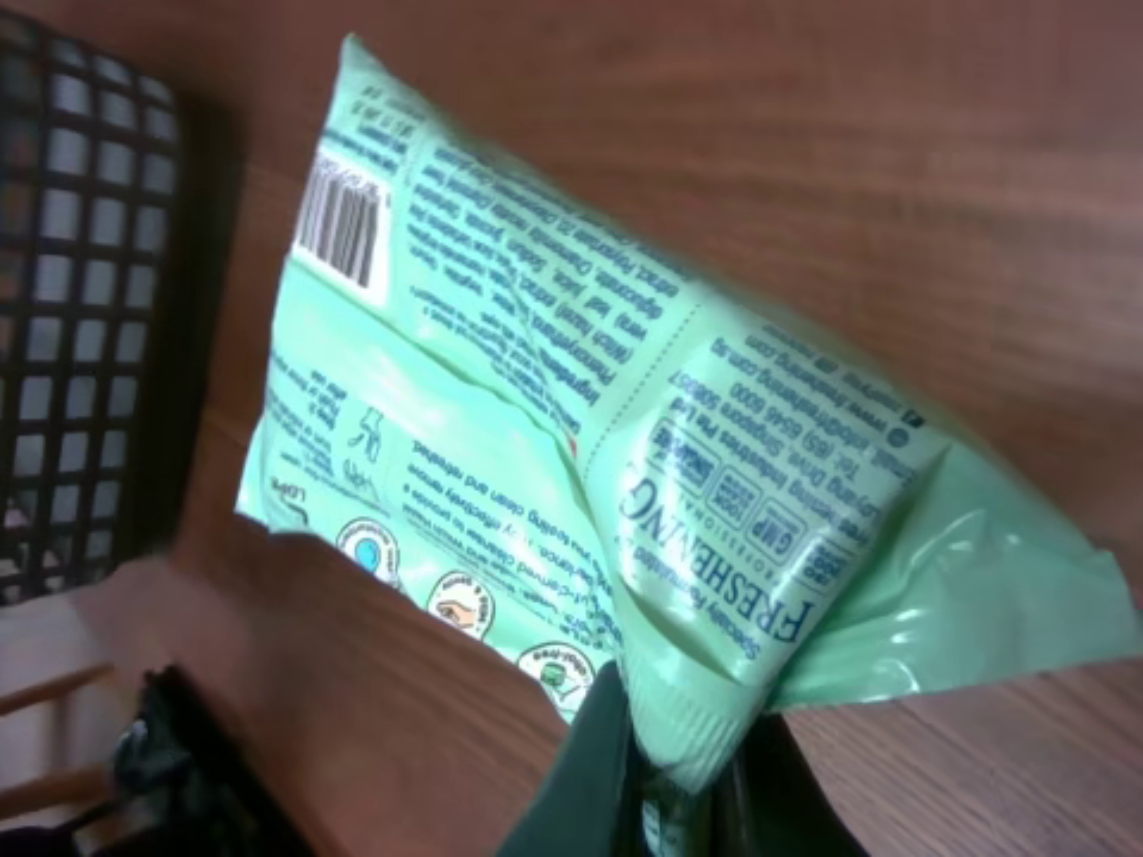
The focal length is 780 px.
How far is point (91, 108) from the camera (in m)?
0.419
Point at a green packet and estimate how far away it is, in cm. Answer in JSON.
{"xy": [598, 453], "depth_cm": 8.8}
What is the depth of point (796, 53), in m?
0.272
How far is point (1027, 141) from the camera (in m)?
0.230
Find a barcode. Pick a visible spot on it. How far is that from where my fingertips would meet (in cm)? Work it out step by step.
Where the fingertips would meet: pixel (677, 709), depth ~ 9.5 cm
Barcode: pixel (334, 229), depth ~ 11.3 cm
Forward = object depth - fingertip depth = 11.3 - 9.5 = 1.8 cm
Right of the fingertips ~ -5.0 cm
Down from the fingertips ~ -6.4 cm
Straight-line distance = sqrt(forward**2 + right**2 + down**2) = sqrt(1.8**2 + (-5.0)**2 + (-6.4)**2) = 8.3 cm
